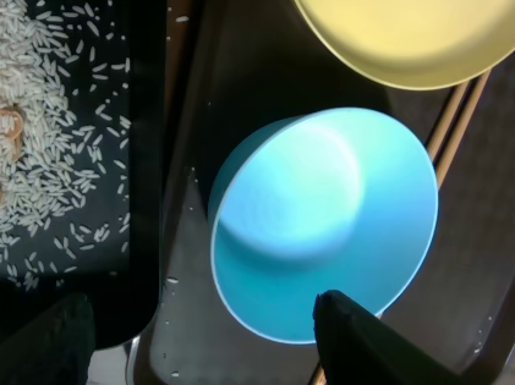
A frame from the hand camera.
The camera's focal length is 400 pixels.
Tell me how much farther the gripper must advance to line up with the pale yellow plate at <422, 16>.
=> approximately 16.4 centimetres
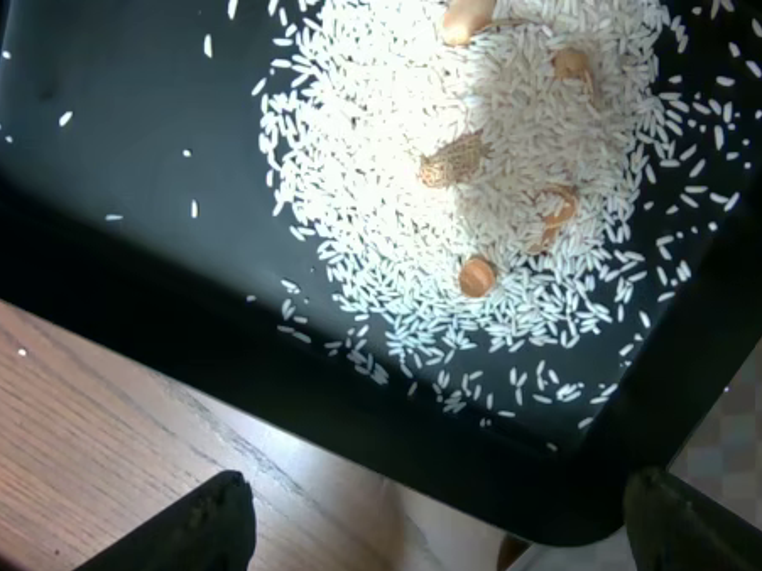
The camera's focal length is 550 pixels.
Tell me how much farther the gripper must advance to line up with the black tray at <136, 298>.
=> approximately 10.6 centimetres
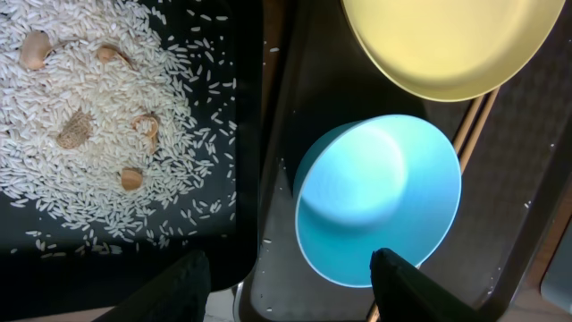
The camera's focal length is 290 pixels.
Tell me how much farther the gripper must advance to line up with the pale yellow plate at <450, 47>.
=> approximately 16.4 centimetres
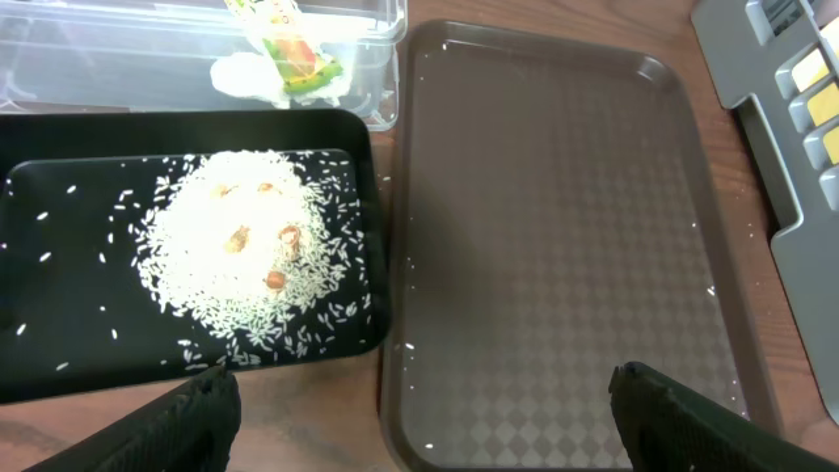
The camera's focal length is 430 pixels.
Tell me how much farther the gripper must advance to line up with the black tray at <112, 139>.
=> approximately 23.8 centimetres
